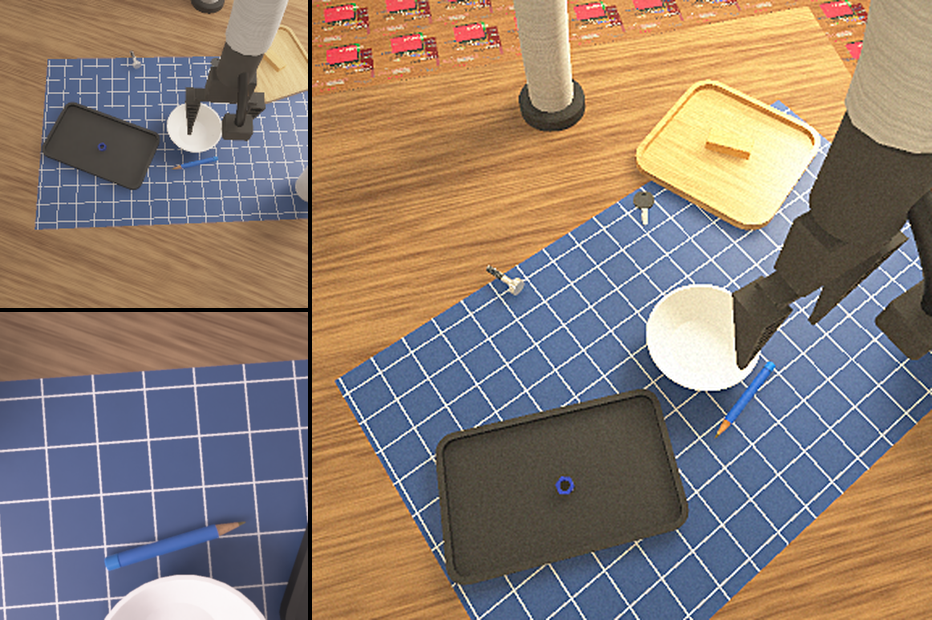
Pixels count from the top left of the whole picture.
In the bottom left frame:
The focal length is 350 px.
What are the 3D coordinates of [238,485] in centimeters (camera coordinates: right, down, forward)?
(6.3, 1.5, 26.1)

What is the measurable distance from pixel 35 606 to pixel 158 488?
124 millimetres

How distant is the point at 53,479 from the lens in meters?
0.256

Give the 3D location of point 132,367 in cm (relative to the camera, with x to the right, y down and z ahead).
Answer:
(-1.6, -7.4, 26.2)

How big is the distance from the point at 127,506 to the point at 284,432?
0.130 meters

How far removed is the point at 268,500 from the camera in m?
0.261

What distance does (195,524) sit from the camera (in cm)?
25.8

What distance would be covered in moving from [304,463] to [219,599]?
0.117 m

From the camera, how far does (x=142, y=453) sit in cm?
25.9

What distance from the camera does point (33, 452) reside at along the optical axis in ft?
0.842

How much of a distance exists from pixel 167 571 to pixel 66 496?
0.304ft

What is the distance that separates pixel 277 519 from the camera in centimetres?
26.1

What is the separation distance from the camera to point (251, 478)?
261 mm

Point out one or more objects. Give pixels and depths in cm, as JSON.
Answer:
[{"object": "pen", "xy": [167, 545], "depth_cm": 24.7}]

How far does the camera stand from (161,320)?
26.4cm
